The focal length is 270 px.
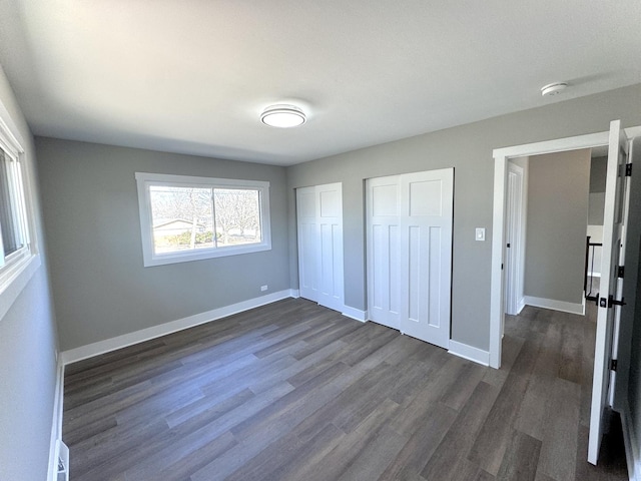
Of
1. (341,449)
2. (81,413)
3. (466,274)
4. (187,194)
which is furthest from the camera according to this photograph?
(187,194)

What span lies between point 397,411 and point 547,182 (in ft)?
13.1

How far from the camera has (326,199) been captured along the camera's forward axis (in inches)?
171

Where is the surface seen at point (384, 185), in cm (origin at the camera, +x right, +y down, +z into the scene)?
(85, -73, 359)

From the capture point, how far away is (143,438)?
1925mm

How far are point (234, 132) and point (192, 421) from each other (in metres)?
2.67

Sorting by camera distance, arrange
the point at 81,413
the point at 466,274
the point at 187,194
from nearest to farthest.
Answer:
the point at 81,413
the point at 466,274
the point at 187,194

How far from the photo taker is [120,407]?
2.25 m

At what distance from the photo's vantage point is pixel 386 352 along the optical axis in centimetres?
303

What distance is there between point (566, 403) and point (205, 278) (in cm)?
419

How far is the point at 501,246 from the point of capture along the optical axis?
2576 mm

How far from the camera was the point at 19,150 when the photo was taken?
1875 mm

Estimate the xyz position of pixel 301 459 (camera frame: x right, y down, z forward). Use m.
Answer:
(-0.12, 1.43, 1.74)

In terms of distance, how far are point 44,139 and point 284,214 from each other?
316 centimetres

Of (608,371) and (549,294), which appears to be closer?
(608,371)

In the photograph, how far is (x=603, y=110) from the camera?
2016 millimetres

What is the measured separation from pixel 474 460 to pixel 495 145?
8.37 ft

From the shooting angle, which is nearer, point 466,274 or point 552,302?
point 466,274

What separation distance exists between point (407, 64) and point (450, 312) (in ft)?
8.26

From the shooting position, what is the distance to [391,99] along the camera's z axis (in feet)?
6.88

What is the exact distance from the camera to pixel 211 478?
1.62 metres

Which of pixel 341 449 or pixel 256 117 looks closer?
pixel 341 449

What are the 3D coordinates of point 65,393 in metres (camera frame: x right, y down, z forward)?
(-2.32, 1.39, 2.43)
